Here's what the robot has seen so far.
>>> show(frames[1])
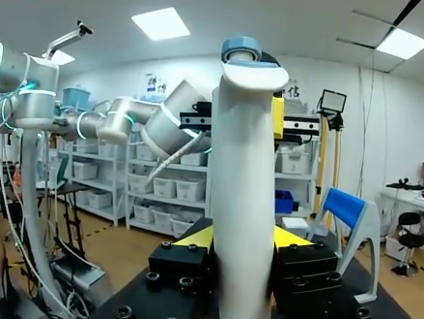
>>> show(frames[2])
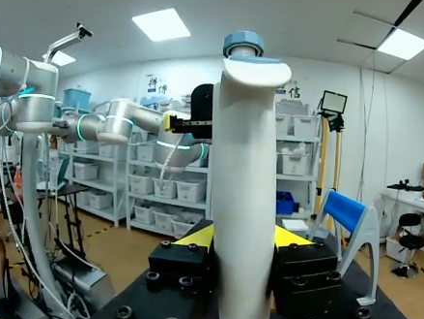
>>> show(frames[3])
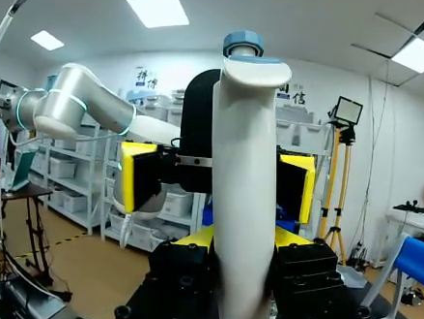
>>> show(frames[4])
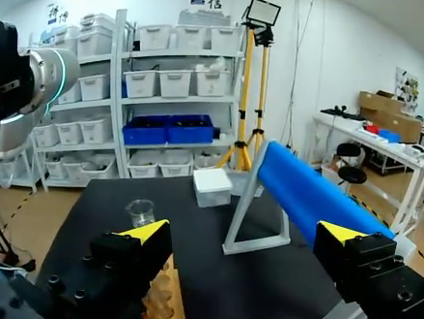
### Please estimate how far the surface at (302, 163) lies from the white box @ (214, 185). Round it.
0.4 m.

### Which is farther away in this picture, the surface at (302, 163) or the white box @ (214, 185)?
The white box @ (214, 185).

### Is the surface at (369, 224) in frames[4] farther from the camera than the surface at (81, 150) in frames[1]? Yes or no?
No.

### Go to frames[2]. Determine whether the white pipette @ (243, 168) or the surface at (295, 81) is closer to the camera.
The white pipette @ (243, 168).

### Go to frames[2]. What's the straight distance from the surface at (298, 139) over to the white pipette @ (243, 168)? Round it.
2.2 m.

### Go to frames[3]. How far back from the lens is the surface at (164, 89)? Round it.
2.6 m.

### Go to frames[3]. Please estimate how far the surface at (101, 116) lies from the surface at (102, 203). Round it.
2.0 m.

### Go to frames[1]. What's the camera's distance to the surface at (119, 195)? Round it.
2.9 m.

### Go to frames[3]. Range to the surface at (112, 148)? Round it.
2.4 m.

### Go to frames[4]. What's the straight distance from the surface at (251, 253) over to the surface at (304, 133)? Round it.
2.6 m.

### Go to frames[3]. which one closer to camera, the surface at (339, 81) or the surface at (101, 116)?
The surface at (101, 116).

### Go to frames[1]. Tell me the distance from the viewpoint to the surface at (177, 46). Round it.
2.6 m.

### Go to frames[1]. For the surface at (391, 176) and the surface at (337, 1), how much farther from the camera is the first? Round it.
0.9 m.

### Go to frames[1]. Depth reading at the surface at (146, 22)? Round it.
2.0 m.

